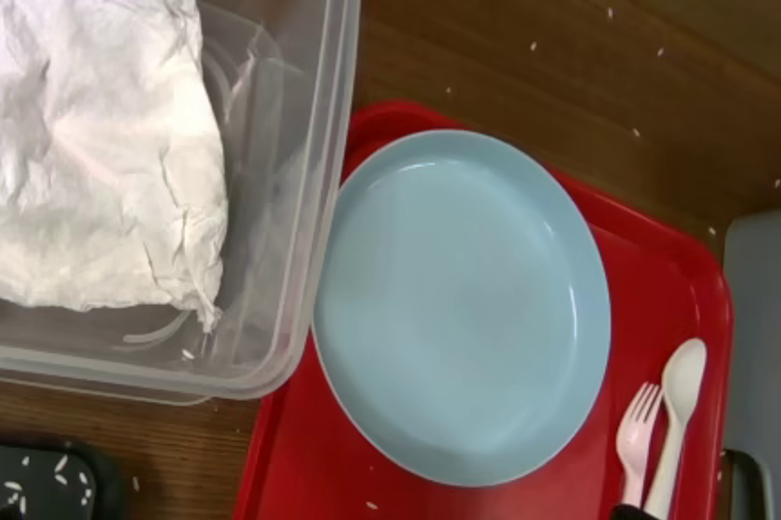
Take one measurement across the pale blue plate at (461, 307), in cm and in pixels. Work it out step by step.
Real size ≈ 18.4 cm
Edges: (432, 479), (499, 141)
Apparent size = √((499 − 432)² + (479 − 141)²) = 345 px
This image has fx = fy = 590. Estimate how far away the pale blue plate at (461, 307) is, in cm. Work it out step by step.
Distance = focal length × real size ÷ apparent size = 590 × 18.4 ÷ 345 = 31.5 cm
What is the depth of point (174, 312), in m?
0.261
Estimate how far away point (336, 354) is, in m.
0.292
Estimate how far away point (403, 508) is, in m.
0.300
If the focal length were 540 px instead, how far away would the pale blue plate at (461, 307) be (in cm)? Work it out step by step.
Distance = focal length × real size ÷ apparent size = 540 × 18.4 ÷ 345 = 28.8 cm
